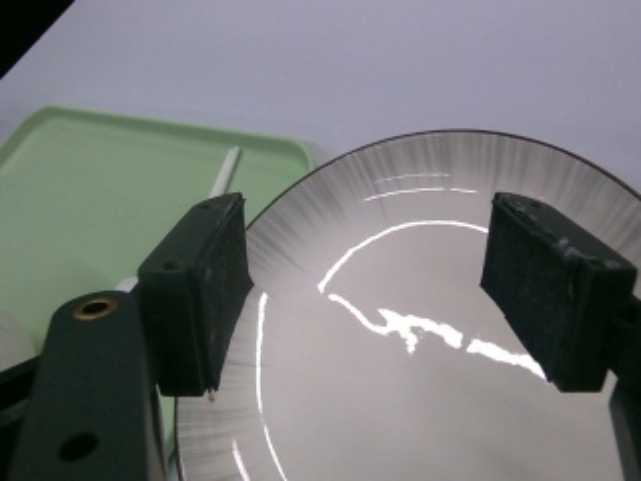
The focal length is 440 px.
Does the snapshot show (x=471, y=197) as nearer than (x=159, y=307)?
No

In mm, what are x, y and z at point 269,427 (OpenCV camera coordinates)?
(-21, 77, 181)

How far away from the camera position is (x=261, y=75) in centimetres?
32.4

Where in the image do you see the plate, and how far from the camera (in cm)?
(421, 401), 15.9 cm

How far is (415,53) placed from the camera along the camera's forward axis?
0.261 metres

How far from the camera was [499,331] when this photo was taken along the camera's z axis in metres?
0.158

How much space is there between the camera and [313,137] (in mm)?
263

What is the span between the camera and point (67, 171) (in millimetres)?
376

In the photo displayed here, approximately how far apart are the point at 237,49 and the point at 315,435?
30.8cm

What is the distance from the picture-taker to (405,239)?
0.195 metres

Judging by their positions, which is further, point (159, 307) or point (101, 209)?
point (101, 209)

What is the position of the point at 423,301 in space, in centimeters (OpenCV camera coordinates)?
(4.3, 2.5, 17.8)

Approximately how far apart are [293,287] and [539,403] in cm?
11.2

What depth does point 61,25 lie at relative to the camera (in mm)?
604

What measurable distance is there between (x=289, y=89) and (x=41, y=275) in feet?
0.711

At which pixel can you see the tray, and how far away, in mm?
(71, 191), 355 mm

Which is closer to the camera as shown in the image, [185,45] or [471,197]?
[471,197]

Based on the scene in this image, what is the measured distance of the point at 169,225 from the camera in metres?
0.277

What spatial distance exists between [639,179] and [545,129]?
4.6 centimetres
